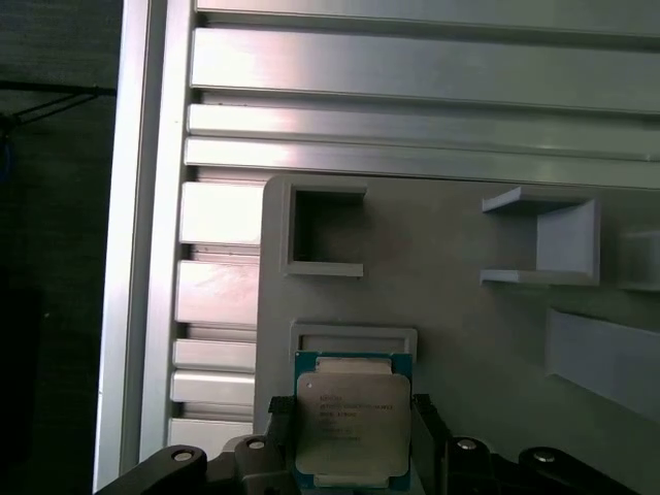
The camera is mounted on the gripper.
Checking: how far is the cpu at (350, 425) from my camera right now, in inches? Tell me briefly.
In camera coordinates, the cpu at (350, 425) has a depth of 5.9 in.
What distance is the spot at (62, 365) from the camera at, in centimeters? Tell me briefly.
In camera coordinates, the spot at (62, 365) has a depth of 104.8 cm.
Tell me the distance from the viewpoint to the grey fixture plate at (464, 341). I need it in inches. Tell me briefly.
The grey fixture plate at (464, 341) appears at a camera distance of 7.8 in.
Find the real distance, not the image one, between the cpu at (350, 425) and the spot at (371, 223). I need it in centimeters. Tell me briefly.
Between the cpu at (350, 425) and the spot at (371, 223), the distance is 9.3 cm.
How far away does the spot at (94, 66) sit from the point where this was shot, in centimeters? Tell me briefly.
From the viewpoint of this photo, the spot at (94, 66) is 108.3 cm away.
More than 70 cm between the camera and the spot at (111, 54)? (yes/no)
Yes
